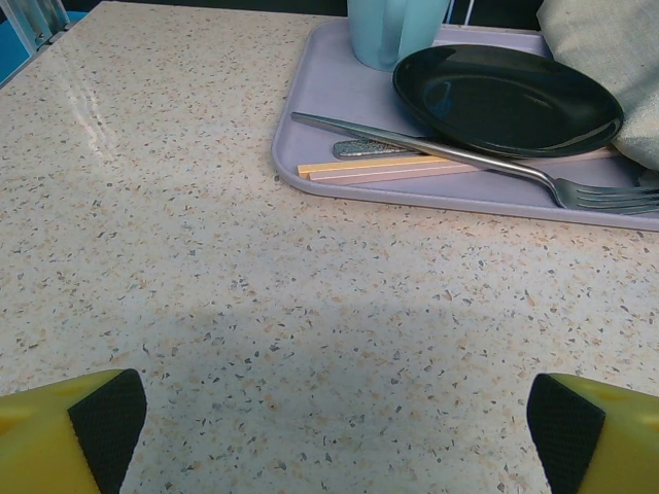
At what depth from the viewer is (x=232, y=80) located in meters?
0.314

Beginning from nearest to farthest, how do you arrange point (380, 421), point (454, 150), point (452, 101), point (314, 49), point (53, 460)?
point (53, 460) → point (380, 421) → point (454, 150) → point (452, 101) → point (314, 49)

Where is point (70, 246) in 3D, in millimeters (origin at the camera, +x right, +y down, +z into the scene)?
(-135, 0, 207)

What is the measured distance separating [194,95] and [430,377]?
257 millimetres

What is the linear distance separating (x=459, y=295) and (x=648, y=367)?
85 mm

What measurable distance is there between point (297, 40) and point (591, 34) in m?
0.244

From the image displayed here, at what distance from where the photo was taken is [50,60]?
327 mm

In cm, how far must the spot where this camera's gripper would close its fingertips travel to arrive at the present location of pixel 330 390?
7.6

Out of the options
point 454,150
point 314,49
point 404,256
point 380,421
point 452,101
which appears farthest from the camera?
point 314,49

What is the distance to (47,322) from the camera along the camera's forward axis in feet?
0.589

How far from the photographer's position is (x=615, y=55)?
0.300 metres

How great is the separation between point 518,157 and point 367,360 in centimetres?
16.2

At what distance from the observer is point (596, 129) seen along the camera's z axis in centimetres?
25.4

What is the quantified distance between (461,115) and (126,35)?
306mm

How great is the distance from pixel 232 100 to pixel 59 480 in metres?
0.275

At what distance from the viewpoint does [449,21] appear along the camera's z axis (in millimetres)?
394

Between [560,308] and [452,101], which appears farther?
[452,101]

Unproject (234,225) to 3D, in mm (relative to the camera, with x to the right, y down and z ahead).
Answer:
(-52, -11, 219)

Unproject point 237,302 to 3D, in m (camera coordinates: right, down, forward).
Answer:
(-0.044, 0.026, 0.189)

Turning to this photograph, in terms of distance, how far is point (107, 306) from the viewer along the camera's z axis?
0.186m

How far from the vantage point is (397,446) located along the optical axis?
15.2cm

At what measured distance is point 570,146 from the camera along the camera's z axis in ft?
0.787

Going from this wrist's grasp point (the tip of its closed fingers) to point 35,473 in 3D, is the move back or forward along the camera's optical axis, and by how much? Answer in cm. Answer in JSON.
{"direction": "back", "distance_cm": 3.2}

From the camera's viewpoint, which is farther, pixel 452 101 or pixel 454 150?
pixel 452 101

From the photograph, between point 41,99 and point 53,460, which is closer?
point 53,460

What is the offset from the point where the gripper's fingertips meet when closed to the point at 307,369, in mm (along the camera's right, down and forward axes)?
(-11, 18, 77)

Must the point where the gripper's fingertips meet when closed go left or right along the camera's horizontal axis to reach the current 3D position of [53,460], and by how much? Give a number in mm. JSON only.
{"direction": "left", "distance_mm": 46}
